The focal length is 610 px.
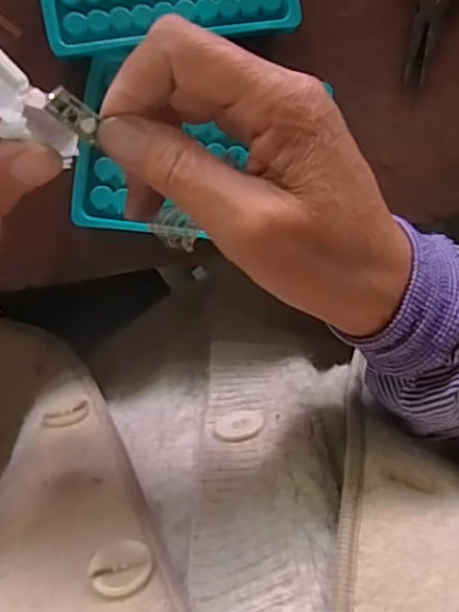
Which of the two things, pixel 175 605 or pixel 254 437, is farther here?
pixel 254 437

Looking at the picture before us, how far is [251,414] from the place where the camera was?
1.090 feet

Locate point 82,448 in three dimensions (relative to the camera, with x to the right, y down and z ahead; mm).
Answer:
(-67, 64, 300)

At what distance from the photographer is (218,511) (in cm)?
27.1

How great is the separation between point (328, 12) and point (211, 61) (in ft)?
0.625

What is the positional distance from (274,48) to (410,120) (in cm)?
9.0

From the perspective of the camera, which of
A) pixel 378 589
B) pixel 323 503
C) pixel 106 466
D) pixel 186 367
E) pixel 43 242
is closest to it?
pixel 378 589

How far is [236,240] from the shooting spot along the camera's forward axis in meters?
0.194

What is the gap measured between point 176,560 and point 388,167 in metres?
0.226

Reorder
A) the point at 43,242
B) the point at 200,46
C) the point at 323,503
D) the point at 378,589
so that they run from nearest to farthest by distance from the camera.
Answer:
the point at 200,46
the point at 378,589
the point at 323,503
the point at 43,242

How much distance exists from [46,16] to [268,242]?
0.198 m

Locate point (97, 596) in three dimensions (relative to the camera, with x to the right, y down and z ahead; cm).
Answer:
(-4.6, 10.0, 23.4)

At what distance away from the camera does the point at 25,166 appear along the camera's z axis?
0.203 meters

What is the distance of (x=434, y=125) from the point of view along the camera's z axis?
0.346m

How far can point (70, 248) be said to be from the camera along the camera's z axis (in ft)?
1.088

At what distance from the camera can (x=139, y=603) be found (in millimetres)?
231

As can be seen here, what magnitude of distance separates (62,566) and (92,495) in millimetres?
33

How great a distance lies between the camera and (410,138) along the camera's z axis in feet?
1.130

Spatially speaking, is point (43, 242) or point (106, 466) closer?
point (106, 466)

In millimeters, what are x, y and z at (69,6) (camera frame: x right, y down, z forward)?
(-84, -156, 304)

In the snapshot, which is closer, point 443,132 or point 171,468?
point 171,468

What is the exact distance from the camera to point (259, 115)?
0.186 metres

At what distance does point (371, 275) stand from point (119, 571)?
14.0cm
